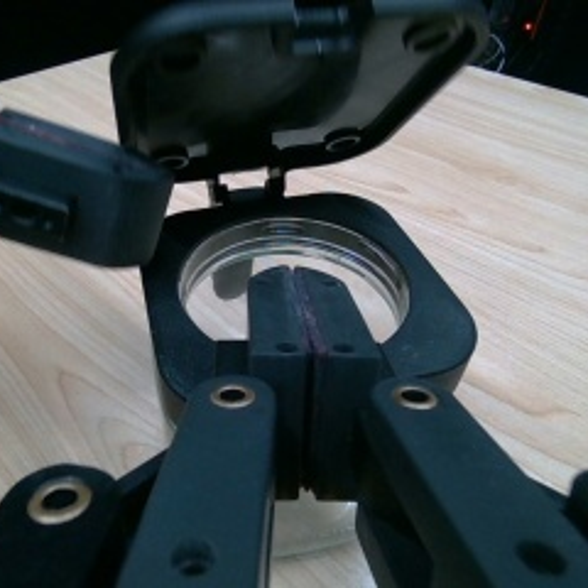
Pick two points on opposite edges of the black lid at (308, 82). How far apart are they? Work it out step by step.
Physical size ≈ 6.5 cm
Endpoints: (112, 97), (455, 72)
Apparent size = sqrt((455 - 112)^2 + (97 - 72)^2) = 344 px
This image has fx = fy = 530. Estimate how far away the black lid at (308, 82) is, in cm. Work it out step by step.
Depth = focal length * physical size / apparent size = 530 * 6.5 / 344 = 10.0 cm
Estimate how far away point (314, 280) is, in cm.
10.1
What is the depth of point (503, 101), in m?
0.424
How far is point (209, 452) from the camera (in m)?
0.062
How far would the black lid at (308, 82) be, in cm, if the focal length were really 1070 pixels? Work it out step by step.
Depth = focal length * physical size / apparent size = 1070 * 6.5 / 344 = 20.2 cm
